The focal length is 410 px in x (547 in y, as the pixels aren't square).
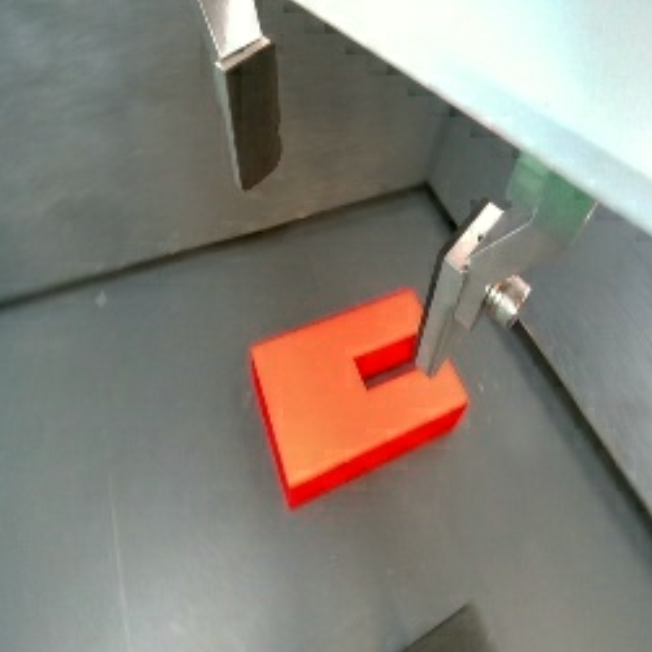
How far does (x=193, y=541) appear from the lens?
0.190 meters

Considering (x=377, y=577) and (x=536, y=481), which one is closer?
(x=377, y=577)

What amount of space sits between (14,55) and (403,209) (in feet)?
0.843

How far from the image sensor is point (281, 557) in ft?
0.627

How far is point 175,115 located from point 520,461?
10.11 inches

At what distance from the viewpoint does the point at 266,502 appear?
20.2 cm

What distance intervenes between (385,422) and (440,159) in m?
0.186

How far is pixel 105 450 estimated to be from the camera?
0.205 meters

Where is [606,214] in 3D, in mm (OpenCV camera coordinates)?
(168, -50, 244)

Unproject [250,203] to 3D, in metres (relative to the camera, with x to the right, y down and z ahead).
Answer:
(-0.051, -0.062, 0.274)

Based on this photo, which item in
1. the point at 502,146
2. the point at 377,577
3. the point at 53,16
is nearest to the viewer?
the point at 377,577

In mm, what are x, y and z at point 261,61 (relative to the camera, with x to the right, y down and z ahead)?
(-22, -67, 134)

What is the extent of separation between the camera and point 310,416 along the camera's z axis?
0.200 metres

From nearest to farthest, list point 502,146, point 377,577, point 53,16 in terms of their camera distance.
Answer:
point 377,577 < point 53,16 < point 502,146

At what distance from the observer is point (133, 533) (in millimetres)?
189

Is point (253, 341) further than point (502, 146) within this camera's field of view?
No

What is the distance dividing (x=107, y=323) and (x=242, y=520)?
0.125 meters

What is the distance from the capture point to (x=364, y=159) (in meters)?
0.300

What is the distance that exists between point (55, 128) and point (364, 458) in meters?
0.224

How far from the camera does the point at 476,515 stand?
0.210 m

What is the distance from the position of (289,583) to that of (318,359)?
8.2 centimetres

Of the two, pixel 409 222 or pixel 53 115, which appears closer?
pixel 53 115

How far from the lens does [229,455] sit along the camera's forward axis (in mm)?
211
